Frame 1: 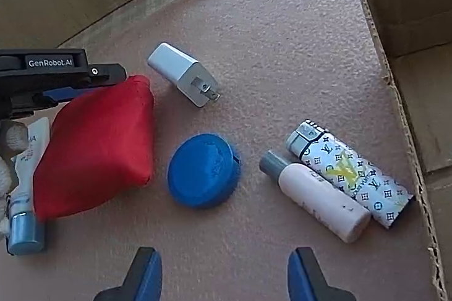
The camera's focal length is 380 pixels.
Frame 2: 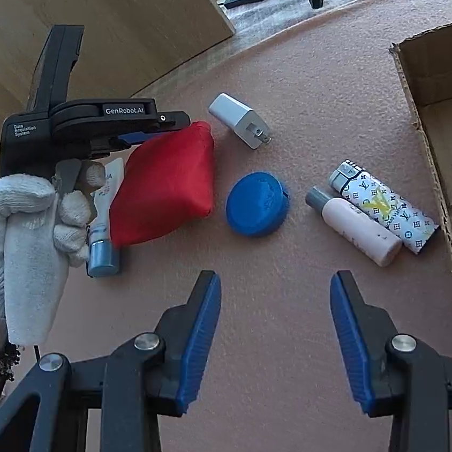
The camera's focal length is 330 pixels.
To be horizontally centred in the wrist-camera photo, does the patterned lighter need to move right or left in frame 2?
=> left
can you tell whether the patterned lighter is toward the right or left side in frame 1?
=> right
